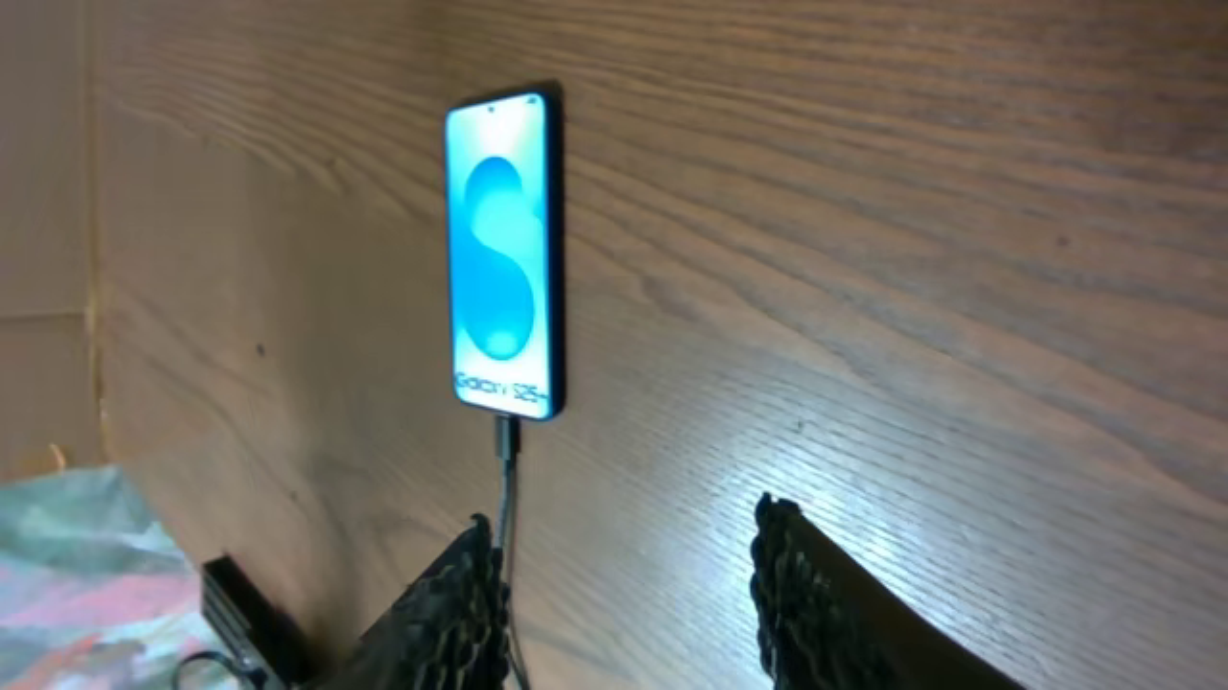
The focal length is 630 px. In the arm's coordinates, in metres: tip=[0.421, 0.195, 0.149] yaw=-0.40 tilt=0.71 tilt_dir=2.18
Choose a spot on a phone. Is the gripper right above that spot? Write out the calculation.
Phone: pixel (501, 127)
Spot straight below the gripper: (869, 416)
Offset right in the picture ≈ -0.168 m
Offset up in the picture ≈ 0.123 m
Picture right, in the arm's axes = (cos(yaw), sin(yaw)) = (cos(-0.40), sin(-0.40)) = (0.921, -0.389)
Picture up, in the arm's axes = (-sin(yaw), cos(yaw)) = (0.389, 0.921)
Move = offset right × picture right + offset up × picture up = -0.168 × (0.921, -0.389) + 0.123 × (0.389, 0.921) = (-0.107, 0.179) m
New position = tip + move = (0.421, 0.195) + (-0.107, 0.179) = (0.314, 0.374) m
Length of the move = √((-0.107)² + 0.179²) = 0.209 m
Lined up (within 0.02 m)? 0.209 ≥ 0.02, so no
